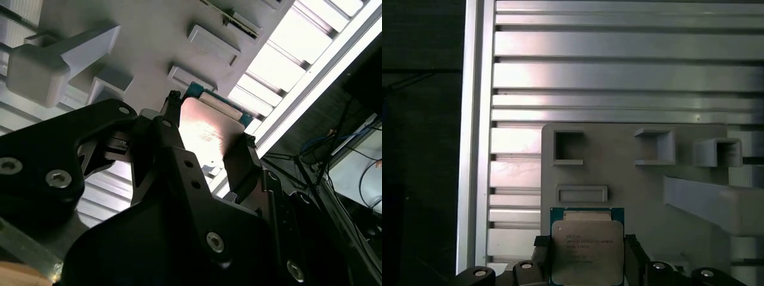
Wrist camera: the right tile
[request] Given the spot at pixel (679,219) and the cpu seen at (588,246), return the one farther from the camera.
[reply] The spot at pixel (679,219).
[request] Give me the range from the camera to the spot at pixel (542,107). Give it in cm.
[reply] 31.2 centimeters.
[request] does the spot at pixel (513,13) sit further than 20 centimeters away from the lens
Write 1 for yes and 0 for no.
[reply] 1
[request] Is the spot at pixel (741,268) out past 19 centimeters from the camera? Write 1 for yes and 0 for no.
[reply] 1
[request] camera to the spot at pixel (508,146) distance pls
Give it in cm.
[reply] 30.7 centimeters.
[request] Let me know the depth of the spot at pixel (591,87). Give it in cm.
[reply] 31.1 centimeters.
[request] Distance of the spot at pixel (496,64) from the lens, in cm?
[reply] 31.4 centimeters.
